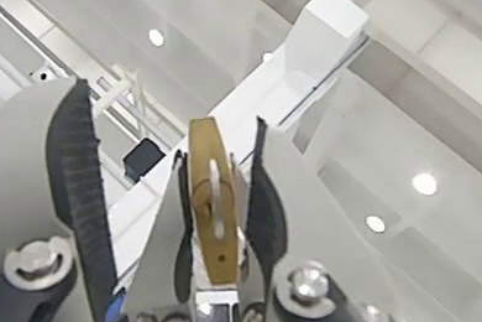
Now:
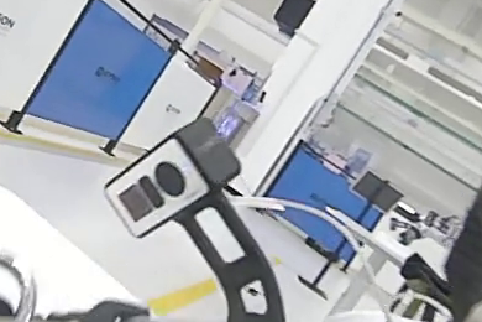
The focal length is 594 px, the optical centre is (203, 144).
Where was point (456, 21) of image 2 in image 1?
hidden
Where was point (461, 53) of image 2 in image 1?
hidden
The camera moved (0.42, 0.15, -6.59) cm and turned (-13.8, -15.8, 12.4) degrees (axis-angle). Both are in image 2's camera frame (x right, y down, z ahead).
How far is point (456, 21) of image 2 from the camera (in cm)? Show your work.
Match in image 1: hidden, so can't triangulate
Estimated depth ≈ 708.1 cm
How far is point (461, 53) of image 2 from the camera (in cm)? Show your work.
Match in image 1: hidden, so can't triangulate
Estimated depth ≈ 700.2 cm
